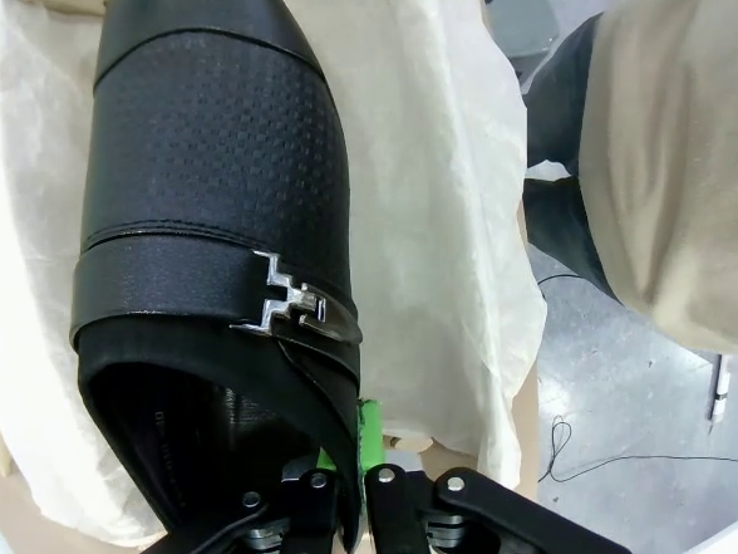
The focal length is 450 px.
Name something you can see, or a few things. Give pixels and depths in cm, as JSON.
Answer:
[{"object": "shoe", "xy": [206, 181], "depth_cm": 10.5}]

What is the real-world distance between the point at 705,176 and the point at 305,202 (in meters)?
0.274

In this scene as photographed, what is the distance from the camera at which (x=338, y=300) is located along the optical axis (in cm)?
12.1

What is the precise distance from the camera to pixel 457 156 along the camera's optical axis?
175 millimetres

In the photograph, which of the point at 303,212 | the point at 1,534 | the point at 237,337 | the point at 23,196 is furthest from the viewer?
the point at 1,534

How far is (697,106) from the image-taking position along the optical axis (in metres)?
0.234

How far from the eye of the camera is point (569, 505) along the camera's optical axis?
4.443 ft

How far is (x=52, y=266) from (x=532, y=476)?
37.0 cm

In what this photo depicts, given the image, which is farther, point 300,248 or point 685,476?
point 685,476

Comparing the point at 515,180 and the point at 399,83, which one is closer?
the point at 515,180

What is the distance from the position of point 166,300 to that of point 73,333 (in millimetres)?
31

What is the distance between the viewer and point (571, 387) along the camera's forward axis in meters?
1.273

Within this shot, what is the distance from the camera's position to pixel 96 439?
0.644 ft

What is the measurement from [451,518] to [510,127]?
0.742ft

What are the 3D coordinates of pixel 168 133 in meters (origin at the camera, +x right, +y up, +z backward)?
(-0.051, 0.037, -0.106)

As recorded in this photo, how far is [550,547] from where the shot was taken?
0.237 ft

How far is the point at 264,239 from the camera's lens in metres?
0.108

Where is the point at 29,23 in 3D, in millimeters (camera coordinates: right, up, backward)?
(-179, 136, -168)
